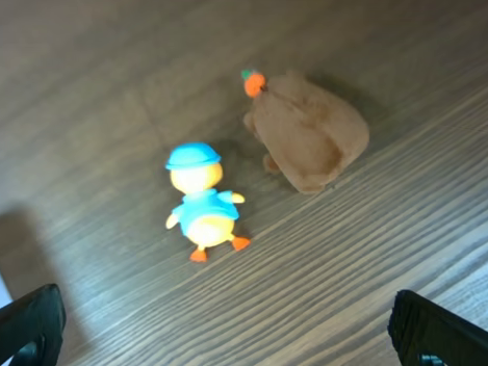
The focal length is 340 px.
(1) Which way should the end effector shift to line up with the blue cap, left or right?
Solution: Left
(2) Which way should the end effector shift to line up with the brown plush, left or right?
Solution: Right
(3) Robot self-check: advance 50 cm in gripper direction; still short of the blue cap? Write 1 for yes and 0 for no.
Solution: 0
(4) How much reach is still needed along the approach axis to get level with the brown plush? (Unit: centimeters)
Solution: Approximately 19.8 cm
